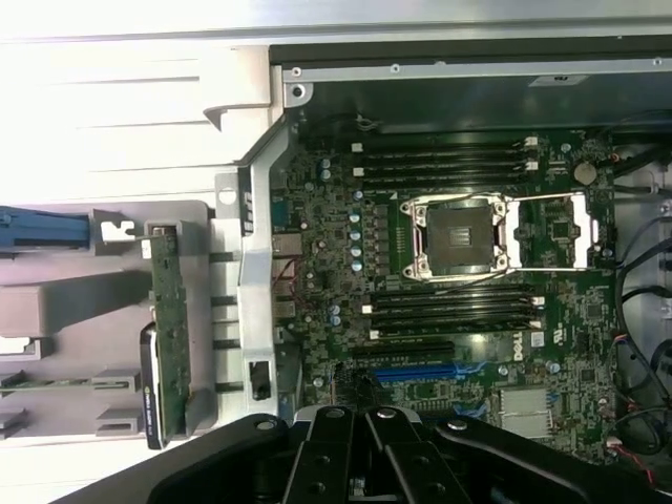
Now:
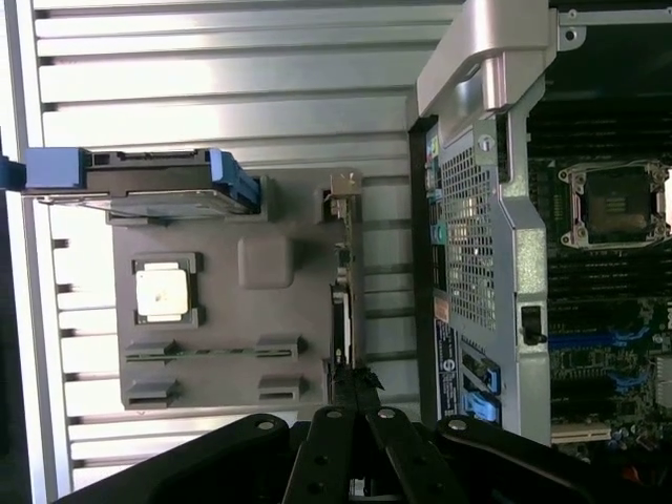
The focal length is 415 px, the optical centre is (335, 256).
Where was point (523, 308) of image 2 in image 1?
[251, 363]
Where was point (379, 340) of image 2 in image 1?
[228, 370]
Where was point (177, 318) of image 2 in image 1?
[20, 350]
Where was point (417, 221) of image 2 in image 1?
hidden
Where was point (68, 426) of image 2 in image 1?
out of view
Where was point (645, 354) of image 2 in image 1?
[491, 386]
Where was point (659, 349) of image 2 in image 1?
[505, 380]
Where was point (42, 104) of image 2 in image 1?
out of view
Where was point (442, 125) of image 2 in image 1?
hidden
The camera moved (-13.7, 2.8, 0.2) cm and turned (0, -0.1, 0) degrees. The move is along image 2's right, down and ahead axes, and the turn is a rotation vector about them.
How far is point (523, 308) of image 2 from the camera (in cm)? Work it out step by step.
In image 1: (251, 363)
Lens distortion: small
Without the rotation = (251, 363) rotated by (0, 0.1, 0) degrees = (252, 363)
Shift in x = 252 - 523 = -271 px
Pixels from centre = 252 - 335 = -83 px
Depth = (focal length * move right - pixels from centre * move ahead) / shift = (415 * (-13.7) - (-83) * 0.2) / (-271) = (-5685.5 - (-16.6)) / (-271) = -5668.9 / (-271) = 20.9 cm
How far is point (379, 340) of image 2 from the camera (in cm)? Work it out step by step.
In image 1: (228, 370)
Lens distortion: small
Without the rotation = (228, 370) rotated by (0, 0.1, 0) degrees = (229, 370)
Shift in x = 229 - 379 = -150 px
Pixels from centre = 229 - 335 = -106 px
Depth = (focal length * move right - pixels from centre * move ahead) / shift = (415 * (-13.7) - (-106) * 0.2) / (-150) = (-5685.5 - (-21.2)) / (-150) = -5664.3 / (-150) = 37.8 cm
